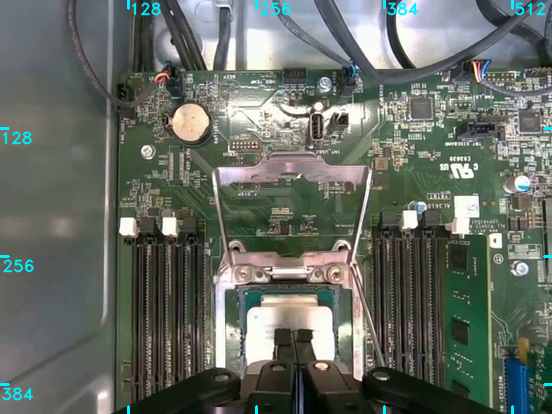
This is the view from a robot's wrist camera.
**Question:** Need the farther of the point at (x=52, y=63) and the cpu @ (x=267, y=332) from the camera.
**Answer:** The cpu @ (x=267, y=332)

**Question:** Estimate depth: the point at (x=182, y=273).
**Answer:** 17.4 centimeters

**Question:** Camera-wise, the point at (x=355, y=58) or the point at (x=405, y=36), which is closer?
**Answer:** The point at (x=355, y=58)

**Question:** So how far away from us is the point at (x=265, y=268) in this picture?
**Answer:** 17.2 centimeters

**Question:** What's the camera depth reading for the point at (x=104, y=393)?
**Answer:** 17.0 centimeters

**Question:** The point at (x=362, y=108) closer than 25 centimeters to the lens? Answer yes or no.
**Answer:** Yes

